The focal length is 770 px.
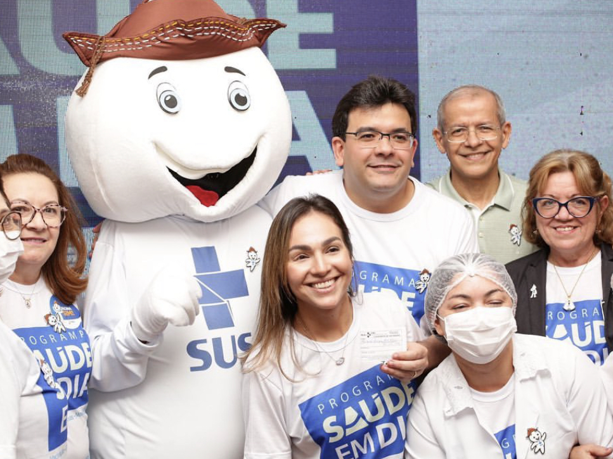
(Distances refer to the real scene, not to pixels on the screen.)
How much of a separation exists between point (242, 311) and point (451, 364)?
70 cm

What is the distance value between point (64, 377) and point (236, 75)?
111cm

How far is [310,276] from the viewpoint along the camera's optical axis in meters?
2.35

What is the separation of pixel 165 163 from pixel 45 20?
4.82ft

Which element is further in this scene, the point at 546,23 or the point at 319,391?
the point at 546,23

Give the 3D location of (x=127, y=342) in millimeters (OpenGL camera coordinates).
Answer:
(-552, -350, -2377)

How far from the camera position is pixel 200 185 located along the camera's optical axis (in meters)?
2.55

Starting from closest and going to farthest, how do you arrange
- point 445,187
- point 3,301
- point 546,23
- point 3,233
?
point 3,233 < point 3,301 < point 445,187 < point 546,23

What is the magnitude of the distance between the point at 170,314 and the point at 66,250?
504 mm

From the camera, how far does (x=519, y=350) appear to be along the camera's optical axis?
240 cm

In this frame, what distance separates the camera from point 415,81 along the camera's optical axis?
12.1ft

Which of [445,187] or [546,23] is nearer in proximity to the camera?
[445,187]

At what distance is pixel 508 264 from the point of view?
9.22 ft

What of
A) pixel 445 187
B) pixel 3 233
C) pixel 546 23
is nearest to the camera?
pixel 3 233

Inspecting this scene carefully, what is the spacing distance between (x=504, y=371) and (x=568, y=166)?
0.81m

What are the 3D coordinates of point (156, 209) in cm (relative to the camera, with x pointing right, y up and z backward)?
(-50, 7, -254)

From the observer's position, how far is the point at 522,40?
372cm

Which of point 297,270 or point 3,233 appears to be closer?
point 3,233

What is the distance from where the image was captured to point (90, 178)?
2.51 meters

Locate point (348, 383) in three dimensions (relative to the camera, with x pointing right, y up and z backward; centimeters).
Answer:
(13, -47, -234)

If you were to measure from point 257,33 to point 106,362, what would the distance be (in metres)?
1.25

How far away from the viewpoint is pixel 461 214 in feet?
9.11

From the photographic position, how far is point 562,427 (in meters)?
2.32
